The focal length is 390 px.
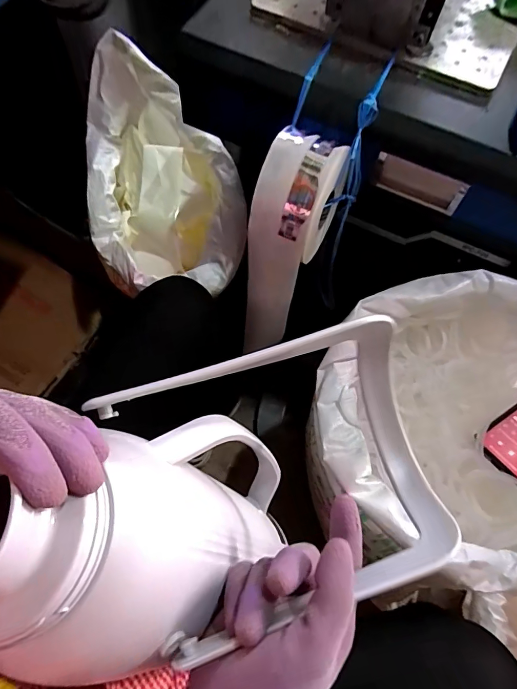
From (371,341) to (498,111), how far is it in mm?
358

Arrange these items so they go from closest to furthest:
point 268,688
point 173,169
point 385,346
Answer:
point 268,688
point 385,346
point 173,169

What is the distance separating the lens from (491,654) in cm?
31.3

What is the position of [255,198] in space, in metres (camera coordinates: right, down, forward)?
(-0.005, -0.150, 0.472)

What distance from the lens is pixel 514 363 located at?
21.02 inches

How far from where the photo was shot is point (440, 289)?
518 millimetres

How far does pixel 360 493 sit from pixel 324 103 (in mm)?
441

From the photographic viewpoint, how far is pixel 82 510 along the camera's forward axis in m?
0.173

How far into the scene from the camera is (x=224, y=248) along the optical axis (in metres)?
0.722

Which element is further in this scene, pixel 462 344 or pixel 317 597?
pixel 462 344

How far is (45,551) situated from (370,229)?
2.556 feet

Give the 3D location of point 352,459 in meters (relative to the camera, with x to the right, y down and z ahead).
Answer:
(0.114, 0.146, 0.461)

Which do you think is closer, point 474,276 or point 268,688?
point 268,688

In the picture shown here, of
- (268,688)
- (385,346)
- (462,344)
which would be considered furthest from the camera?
(462,344)

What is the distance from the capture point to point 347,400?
0.508 m

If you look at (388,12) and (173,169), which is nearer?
(388,12)

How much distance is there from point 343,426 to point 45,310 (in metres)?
0.828

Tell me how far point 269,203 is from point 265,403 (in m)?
0.519

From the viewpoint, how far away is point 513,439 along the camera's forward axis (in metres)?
0.469

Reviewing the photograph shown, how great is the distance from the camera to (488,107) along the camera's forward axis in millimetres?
477

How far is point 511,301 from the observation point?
0.505m

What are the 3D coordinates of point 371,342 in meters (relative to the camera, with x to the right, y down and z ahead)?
(0.073, 0.003, 0.263)

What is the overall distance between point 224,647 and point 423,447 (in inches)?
14.88
